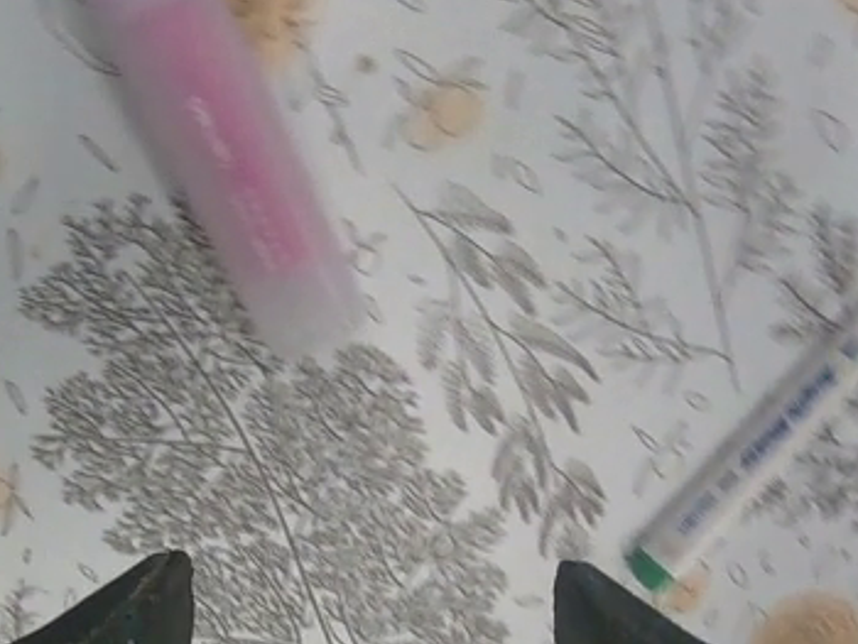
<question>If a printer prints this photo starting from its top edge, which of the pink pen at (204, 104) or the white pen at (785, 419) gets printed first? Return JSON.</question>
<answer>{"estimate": "the pink pen"}</answer>
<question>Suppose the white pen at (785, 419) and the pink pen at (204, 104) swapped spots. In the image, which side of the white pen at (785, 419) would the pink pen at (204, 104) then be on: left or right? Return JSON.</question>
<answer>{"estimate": "right"}</answer>
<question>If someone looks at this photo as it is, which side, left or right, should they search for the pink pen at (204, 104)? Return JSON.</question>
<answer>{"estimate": "left"}</answer>
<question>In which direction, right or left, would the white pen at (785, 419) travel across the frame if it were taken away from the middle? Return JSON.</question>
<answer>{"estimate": "right"}</answer>
